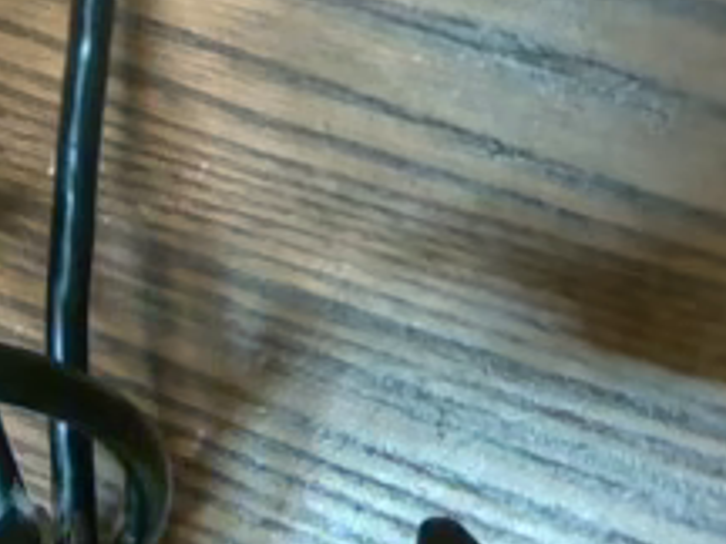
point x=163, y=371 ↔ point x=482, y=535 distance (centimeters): 4
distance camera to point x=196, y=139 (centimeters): 13
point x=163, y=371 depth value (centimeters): 14
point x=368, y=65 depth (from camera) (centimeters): 12
